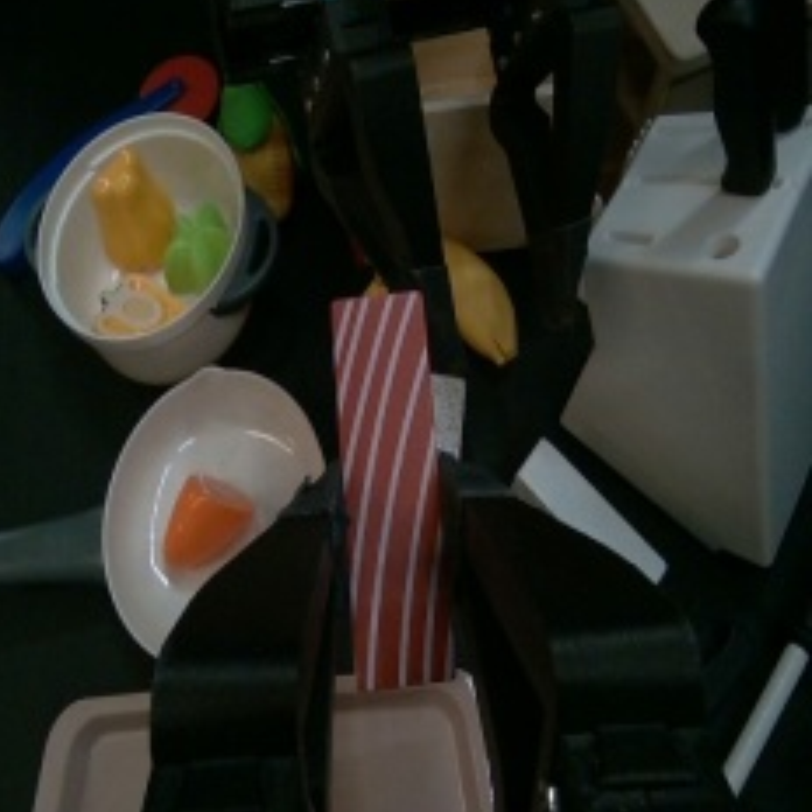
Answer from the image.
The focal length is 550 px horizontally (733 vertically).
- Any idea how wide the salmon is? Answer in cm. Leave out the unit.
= 2.2
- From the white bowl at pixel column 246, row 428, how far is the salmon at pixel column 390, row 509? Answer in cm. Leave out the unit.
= 18.8
